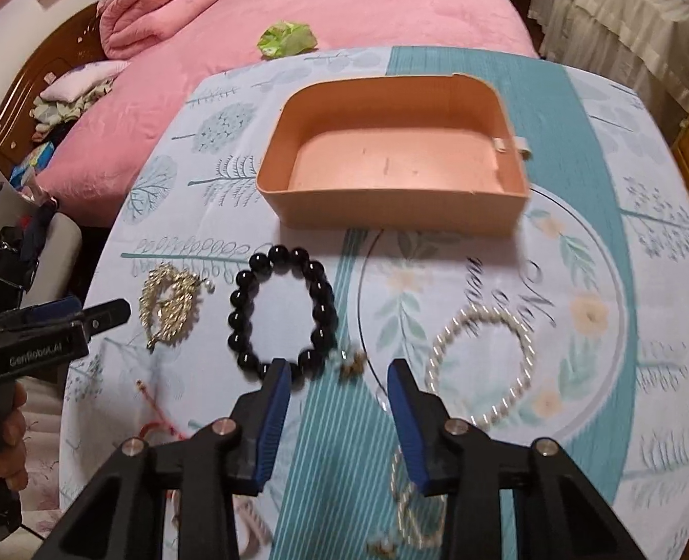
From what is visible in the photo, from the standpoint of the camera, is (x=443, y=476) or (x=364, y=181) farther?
(x=364, y=181)

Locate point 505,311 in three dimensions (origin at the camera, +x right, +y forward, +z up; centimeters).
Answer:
(10.3, 18.1, -2.0)

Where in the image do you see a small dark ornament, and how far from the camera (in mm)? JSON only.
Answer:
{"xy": [353, 363], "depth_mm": 190}

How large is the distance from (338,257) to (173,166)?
0.811ft

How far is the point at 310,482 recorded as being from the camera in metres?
0.166

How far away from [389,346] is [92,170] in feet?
3.162

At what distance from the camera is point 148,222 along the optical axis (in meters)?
0.285

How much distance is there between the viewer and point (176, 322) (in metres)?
0.223

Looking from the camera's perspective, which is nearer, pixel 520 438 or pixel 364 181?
pixel 520 438

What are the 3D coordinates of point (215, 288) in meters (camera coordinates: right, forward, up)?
(-0.102, 0.233, -0.007)

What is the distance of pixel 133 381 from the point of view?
0.715ft

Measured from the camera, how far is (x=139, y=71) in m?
0.898

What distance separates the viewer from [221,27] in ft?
2.790

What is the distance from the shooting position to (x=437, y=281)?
20.0cm

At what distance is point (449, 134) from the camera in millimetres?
243

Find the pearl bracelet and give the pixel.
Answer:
(484,363)

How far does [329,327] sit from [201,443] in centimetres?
13.3

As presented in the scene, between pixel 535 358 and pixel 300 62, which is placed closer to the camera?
pixel 535 358

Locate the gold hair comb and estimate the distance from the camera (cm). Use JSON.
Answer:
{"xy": [171, 302], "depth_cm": 23.0}

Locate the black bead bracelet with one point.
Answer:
(282, 312)

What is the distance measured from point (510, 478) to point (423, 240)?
17.2 cm
